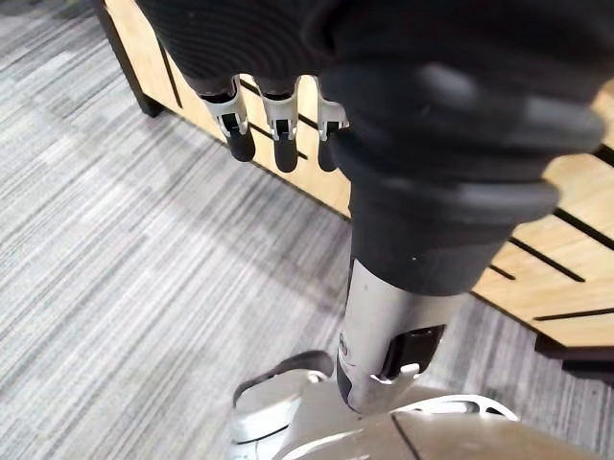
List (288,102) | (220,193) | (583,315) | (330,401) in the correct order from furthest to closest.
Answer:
(220,193) → (583,315) → (330,401) → (288,102)

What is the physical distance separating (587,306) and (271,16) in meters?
0.654

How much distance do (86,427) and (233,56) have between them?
654mm

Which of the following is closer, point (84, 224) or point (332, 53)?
point (332, 53)

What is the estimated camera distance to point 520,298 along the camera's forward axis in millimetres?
571

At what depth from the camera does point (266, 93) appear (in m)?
0.141

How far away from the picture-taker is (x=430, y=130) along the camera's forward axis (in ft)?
0.163

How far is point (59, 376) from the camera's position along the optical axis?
50.2 centimetres

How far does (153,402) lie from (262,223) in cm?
39.9

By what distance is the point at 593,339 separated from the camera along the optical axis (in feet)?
1.807

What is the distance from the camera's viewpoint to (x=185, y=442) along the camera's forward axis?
502 millimetres

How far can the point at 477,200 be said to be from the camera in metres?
0.055

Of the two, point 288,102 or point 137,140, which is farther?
point 137,140

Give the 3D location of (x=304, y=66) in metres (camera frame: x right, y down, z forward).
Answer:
(-0.003, -0.044, 0.075)

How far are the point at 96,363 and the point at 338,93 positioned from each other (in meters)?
0.659

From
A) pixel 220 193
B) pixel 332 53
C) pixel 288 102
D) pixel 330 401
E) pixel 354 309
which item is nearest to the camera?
pixel 332 53

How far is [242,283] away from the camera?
2.039 ft

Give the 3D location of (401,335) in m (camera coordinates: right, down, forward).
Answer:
(0.024, 0.027, 0.081)

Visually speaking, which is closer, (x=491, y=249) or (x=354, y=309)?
(x=491, y=249)

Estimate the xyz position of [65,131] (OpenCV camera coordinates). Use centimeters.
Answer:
(-58.5, -25.1, 67.9)

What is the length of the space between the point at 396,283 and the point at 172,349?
0.597 metres

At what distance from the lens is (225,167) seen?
71.7 cm

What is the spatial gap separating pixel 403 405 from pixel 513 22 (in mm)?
168
